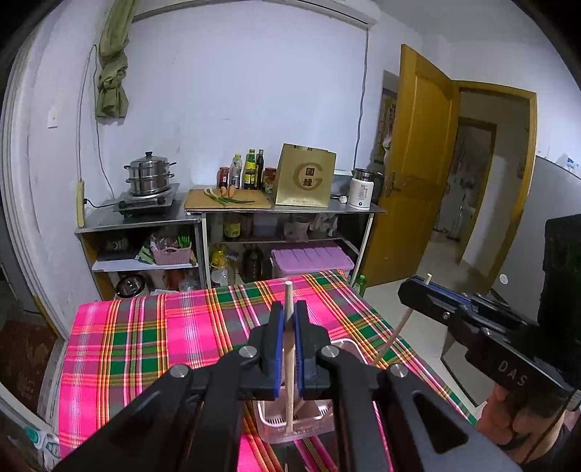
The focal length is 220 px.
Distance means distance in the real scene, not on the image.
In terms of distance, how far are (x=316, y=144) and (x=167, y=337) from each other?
4.889 ft

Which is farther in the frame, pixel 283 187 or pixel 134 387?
pixel 283 187

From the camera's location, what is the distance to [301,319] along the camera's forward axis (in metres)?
0.100

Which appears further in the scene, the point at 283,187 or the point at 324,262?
the point at 324,262

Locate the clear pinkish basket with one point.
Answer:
(312, 421)

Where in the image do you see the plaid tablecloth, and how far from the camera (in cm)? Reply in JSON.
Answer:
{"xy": [145, 338], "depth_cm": 38.3}

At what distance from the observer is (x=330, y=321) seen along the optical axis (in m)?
0.512

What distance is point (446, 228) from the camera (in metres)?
3.171

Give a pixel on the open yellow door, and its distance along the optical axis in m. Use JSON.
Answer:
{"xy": [418, 167], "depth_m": 1.370}

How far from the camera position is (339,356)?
7.4cm

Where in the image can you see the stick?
(396, 332)

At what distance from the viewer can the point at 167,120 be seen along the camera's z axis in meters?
1.081

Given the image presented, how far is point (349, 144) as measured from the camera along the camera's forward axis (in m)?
1.533

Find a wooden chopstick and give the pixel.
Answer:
(289, 363)

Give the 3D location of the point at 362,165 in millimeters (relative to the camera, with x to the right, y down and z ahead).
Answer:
(606, -684, 1651)

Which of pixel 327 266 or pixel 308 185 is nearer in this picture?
pixel 308 185

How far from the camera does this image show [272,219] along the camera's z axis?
1504 mm

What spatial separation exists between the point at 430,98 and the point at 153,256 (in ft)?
6.892

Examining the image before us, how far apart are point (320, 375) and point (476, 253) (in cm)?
329.8

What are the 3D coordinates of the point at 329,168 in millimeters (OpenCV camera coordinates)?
(223, -423, 1105)

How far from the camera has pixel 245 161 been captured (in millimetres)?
1374

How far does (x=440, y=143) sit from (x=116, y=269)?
2397 millimetres
